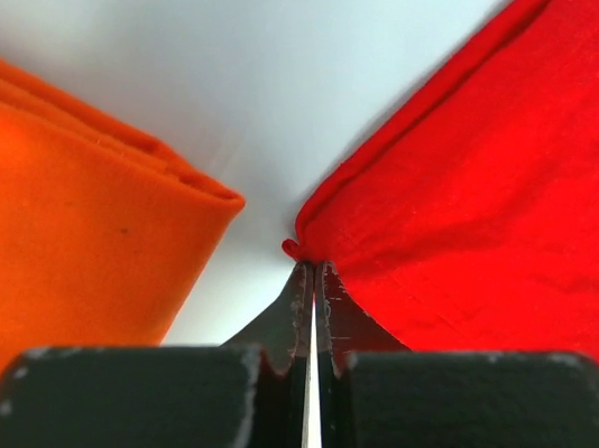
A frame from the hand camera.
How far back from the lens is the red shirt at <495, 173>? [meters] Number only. 0.145
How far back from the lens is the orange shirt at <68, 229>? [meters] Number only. 0.113
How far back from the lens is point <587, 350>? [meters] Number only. 0.185
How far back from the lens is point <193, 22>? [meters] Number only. 0.119
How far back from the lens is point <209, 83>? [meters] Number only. 0.127
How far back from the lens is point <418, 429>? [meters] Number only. 0.031
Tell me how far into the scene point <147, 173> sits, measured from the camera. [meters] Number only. 0.111
